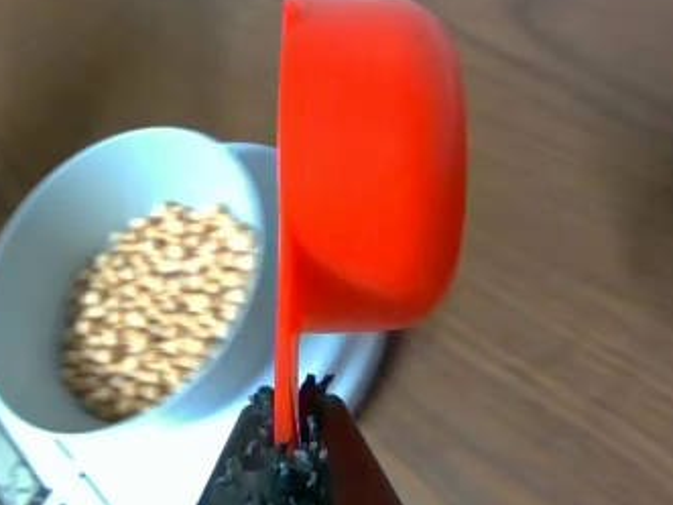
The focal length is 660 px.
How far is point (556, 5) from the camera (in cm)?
31.6
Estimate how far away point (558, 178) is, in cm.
27.5
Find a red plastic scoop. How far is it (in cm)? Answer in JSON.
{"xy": [373, 106], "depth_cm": 9.9}
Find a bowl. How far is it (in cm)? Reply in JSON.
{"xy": [147, 167], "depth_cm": 27.2}
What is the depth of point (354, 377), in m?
0.25
